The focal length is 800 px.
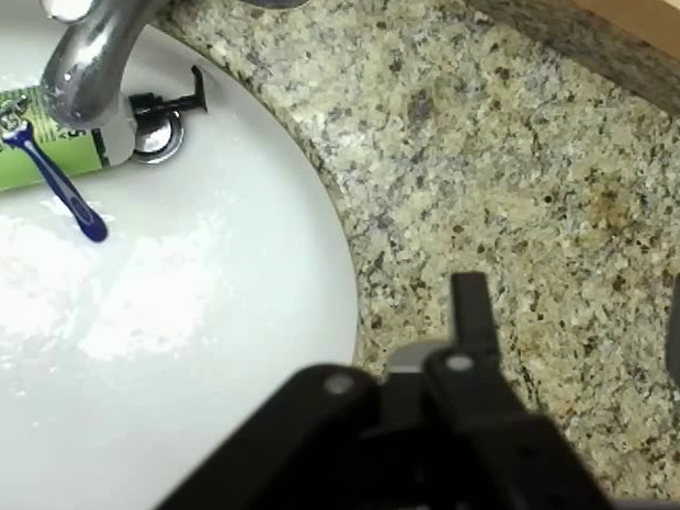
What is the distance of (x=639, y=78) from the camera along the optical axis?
0.514 m

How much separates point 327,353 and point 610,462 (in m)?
0.208

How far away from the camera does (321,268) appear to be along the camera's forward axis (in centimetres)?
53.9

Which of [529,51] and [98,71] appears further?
[529,51]

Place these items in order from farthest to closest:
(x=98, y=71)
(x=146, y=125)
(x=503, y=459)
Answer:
(x=146, y=125)
(x=98, y=71)
(x=503, y=459)

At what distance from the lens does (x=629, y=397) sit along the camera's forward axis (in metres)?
0.540

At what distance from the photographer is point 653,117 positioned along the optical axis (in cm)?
54.1

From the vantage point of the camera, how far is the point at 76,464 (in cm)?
53.9

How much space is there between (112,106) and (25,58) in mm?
134

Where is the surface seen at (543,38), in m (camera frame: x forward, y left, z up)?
(0.523, -0.136, 0.145)

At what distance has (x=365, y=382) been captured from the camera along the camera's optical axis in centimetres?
12.0

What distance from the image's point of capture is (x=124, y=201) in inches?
22.23

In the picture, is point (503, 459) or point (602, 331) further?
point (602, 331)

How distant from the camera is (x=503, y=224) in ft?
1.737

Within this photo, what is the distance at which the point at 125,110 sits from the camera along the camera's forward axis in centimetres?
49.7

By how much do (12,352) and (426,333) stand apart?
28.2 cm

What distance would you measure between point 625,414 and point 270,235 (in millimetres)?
273

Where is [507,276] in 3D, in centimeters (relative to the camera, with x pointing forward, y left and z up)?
(53.1, -11.2, -1.5)

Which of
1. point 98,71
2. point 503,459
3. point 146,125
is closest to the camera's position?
point 503,459

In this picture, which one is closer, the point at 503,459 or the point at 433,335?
the point at 503,459

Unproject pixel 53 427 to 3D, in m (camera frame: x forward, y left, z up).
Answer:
(0.551, 0.182, -0.111)

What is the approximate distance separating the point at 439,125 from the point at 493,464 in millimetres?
446
